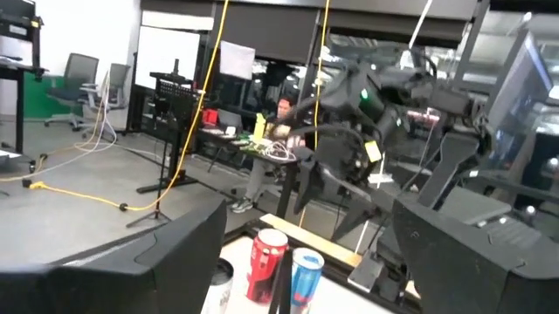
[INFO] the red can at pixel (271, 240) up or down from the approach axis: down
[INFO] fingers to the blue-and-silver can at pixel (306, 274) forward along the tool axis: 25 cm
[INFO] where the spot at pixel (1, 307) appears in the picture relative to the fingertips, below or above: below
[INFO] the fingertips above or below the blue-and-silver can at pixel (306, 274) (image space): above
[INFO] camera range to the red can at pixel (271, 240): 49 cm
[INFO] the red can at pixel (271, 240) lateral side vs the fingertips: left
